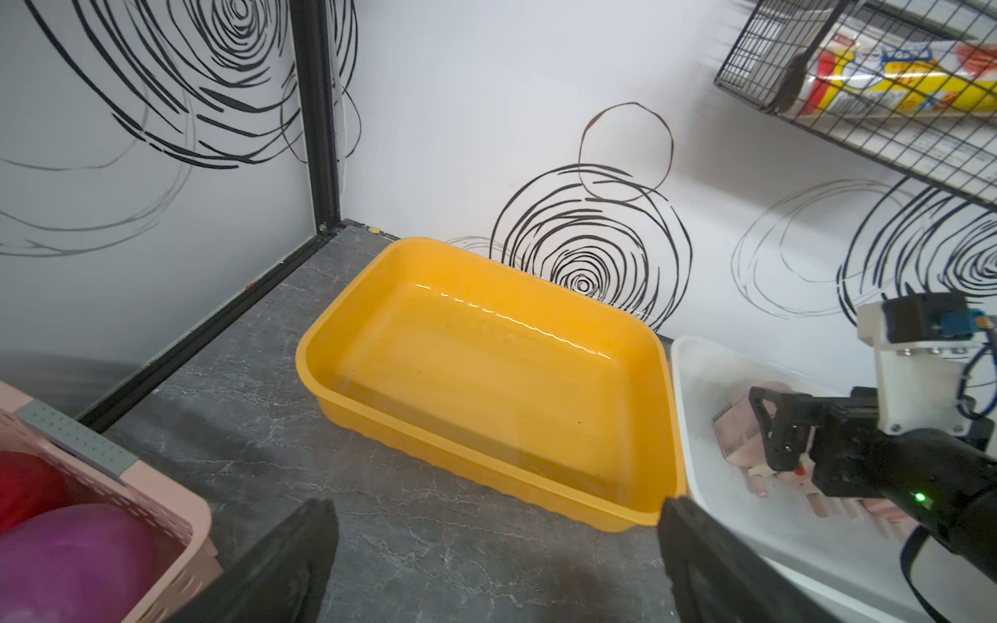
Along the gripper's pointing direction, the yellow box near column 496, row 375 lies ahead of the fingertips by 11 inches.
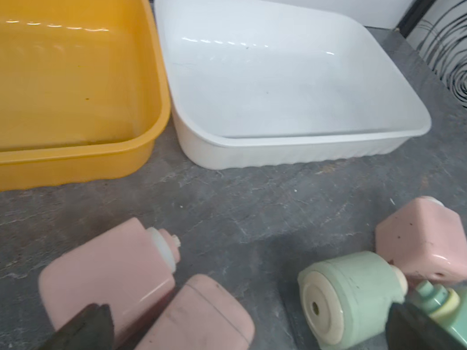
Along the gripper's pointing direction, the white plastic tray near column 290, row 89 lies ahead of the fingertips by 15 inches.
